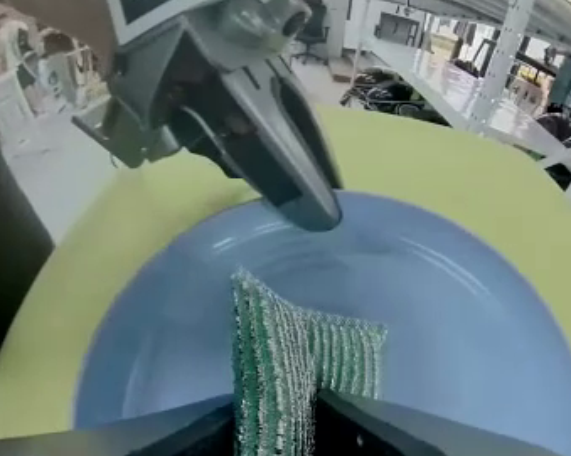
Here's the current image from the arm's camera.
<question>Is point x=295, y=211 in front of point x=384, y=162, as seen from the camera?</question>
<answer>Yes</answer>
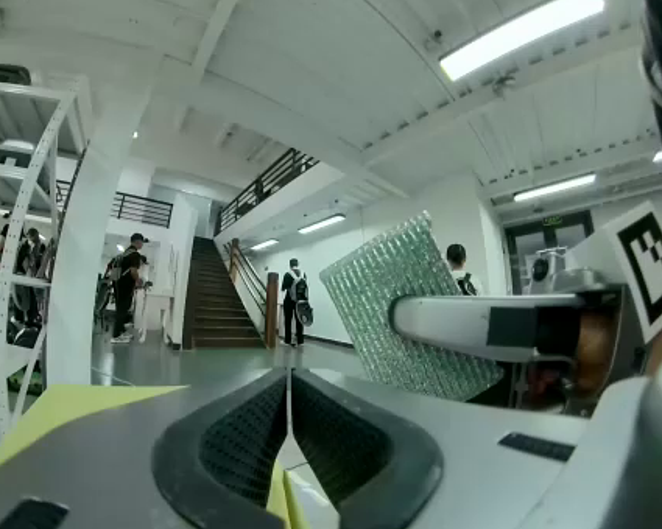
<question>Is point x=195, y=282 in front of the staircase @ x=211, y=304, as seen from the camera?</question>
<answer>Yes</answer>
